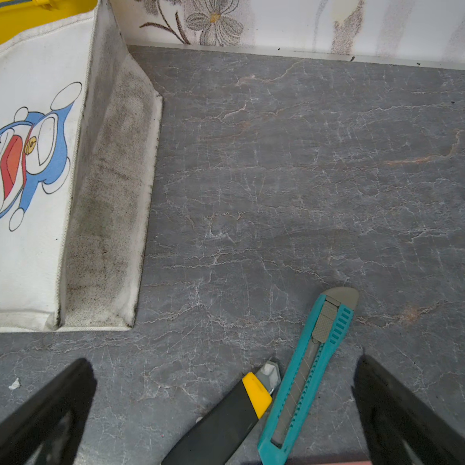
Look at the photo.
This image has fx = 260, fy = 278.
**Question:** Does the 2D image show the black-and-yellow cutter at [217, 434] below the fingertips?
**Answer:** Yes.

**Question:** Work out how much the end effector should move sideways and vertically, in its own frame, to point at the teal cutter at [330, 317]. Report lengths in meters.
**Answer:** Right by 0.103 m, down by 0.092 m.

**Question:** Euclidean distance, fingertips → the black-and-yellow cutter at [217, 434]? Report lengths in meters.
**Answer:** 0.168 m.

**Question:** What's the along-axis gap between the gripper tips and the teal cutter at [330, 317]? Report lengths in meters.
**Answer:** 0.121 m.

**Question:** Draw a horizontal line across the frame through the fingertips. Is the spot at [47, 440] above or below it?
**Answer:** Below.

